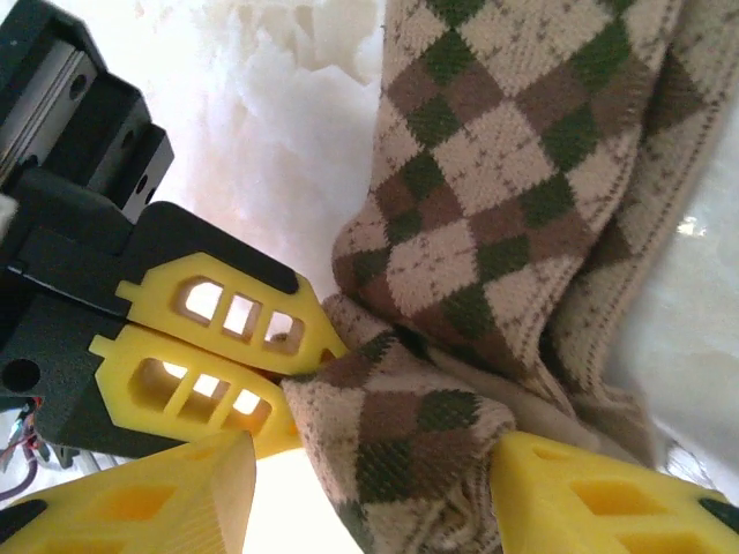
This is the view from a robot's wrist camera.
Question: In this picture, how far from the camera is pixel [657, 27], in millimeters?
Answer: 94 mm

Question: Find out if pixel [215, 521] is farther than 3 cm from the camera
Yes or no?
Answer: Yes

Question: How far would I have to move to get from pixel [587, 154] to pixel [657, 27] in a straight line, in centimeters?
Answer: 2.8 cm

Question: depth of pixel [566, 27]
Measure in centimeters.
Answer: 10.4 cm

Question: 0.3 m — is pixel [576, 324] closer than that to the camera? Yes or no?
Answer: Yes

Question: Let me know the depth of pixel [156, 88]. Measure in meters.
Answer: 0.233 m

